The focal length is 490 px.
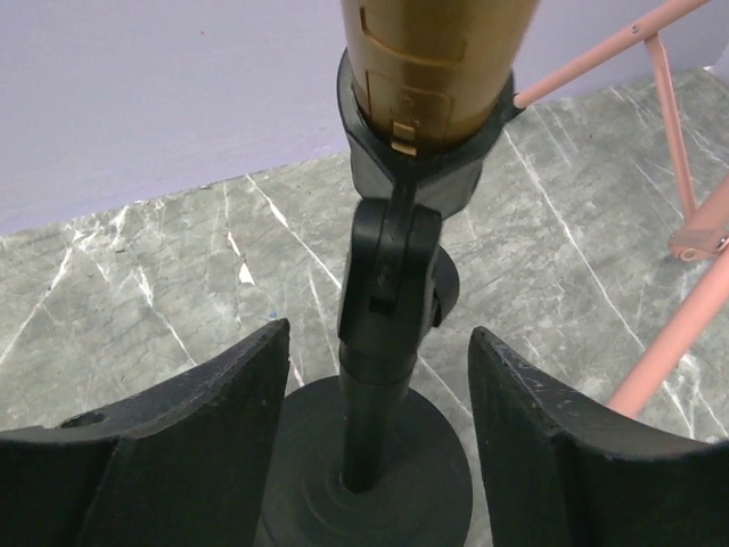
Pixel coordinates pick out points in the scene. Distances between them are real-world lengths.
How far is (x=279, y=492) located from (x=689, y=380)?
26.0 centimetres

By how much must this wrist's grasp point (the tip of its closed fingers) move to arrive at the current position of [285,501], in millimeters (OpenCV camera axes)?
(-40, 85, 74)

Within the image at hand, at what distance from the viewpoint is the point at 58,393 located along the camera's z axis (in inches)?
10.42

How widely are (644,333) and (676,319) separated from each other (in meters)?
0.132

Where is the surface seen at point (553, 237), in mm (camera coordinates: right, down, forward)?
(145, -28, 367)

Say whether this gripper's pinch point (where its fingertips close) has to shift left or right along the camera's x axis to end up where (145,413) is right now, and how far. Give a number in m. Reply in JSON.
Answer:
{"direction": "left", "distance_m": 0.040}

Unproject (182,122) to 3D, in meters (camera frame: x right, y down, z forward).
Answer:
(-0.118, -0.099, 0.331)

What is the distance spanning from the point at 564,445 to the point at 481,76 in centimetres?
6.5

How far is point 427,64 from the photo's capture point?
0.084 m

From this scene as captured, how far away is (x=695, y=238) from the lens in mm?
304

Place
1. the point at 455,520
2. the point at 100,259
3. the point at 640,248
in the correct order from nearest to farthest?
the point at 455,520, the point at 100,259, the point at 640,248

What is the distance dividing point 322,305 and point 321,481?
0.369 ft

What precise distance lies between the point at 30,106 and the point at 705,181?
0.521 meters

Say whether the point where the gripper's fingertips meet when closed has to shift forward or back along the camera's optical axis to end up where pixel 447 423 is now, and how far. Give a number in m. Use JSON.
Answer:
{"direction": "forward", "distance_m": 0.105}

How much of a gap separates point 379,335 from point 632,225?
1.142 ft

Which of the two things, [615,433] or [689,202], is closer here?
[615,433]

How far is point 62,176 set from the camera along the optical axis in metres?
0.319

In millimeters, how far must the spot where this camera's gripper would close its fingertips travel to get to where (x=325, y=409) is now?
116

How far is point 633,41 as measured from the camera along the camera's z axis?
1.031 feet

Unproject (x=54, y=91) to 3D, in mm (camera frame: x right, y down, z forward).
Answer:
(-172, -101, 284)

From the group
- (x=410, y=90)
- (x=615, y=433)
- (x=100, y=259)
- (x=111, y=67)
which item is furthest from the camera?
(x=100, y=259)

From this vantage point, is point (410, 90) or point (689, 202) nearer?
point (410, 90)

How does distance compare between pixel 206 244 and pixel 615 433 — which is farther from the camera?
pixel 206 244

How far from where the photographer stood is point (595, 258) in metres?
0.358

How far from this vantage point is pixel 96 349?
282 millimetres

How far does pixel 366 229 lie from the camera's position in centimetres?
10.3

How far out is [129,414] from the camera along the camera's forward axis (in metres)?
0.082
